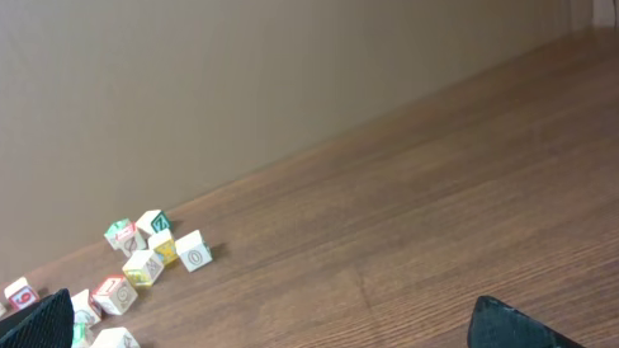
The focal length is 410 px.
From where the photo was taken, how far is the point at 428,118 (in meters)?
0.570

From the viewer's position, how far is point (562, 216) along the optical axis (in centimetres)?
34.4

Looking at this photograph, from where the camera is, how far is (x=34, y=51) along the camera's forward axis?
510 mm

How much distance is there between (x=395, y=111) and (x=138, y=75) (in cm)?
37.5

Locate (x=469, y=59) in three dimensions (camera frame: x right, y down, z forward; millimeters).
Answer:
(236, -171, 629)

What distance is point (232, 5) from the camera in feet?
1.760

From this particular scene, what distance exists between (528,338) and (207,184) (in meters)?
0.590

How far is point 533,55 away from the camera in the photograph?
2.042 feet

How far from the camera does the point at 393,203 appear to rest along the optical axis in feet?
1.422

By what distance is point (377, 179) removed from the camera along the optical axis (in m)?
0.487

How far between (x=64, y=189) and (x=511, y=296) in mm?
594

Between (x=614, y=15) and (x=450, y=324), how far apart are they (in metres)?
0.566

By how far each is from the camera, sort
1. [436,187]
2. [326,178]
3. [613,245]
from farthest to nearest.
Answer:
[326,178], [436,187], [613,245]

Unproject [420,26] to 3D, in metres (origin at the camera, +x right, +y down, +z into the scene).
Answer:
(0.156, -0.211, 0.597)

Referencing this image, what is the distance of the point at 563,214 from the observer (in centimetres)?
34.4

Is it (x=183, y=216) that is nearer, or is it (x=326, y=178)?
(x=326, y=178)

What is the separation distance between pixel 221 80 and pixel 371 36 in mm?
221

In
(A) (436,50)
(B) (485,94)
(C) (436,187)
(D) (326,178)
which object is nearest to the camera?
(C) (436,187)

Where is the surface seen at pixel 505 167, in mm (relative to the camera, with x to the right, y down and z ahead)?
(190, -7, 421)

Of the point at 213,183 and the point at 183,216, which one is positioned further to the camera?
the point at 213,183

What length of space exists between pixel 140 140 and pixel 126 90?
0.245 feet

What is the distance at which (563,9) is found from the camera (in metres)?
0.625

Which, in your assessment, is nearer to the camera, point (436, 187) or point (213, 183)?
point (436, 187)
